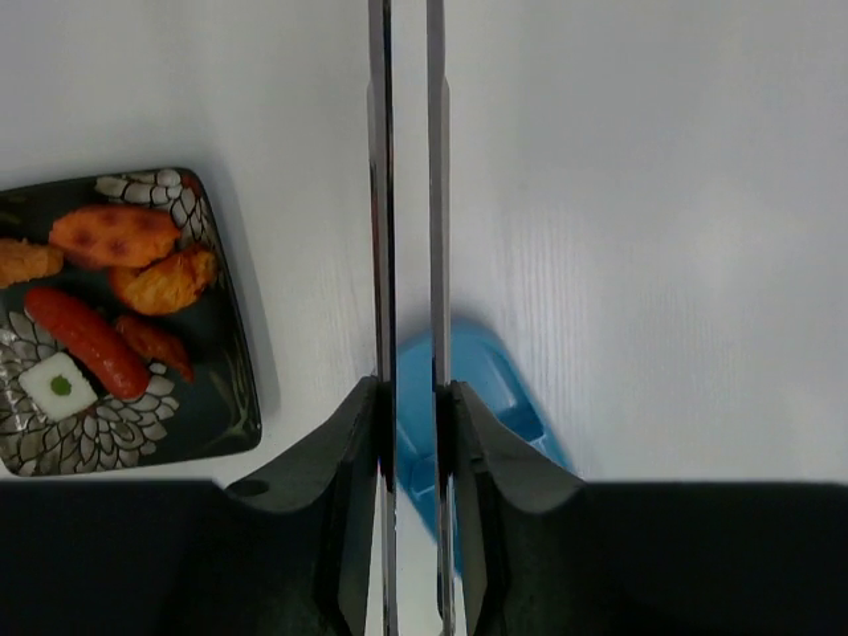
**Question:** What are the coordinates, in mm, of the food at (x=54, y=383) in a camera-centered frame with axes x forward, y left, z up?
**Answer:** (338, 246, -40)

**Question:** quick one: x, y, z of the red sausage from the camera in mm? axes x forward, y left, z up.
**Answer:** (326, 229, 4)

